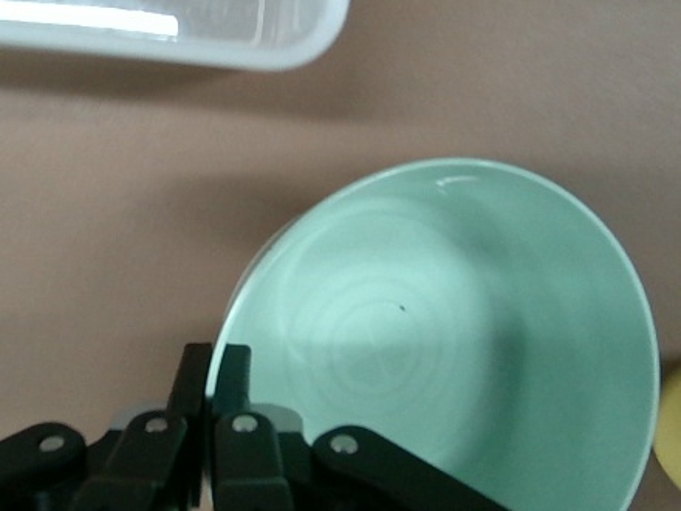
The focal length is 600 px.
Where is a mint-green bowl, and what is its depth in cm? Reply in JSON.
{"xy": [452, 308], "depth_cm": 18.7}
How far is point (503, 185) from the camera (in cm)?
15.4
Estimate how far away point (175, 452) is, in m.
0.110
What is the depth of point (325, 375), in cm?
18.8
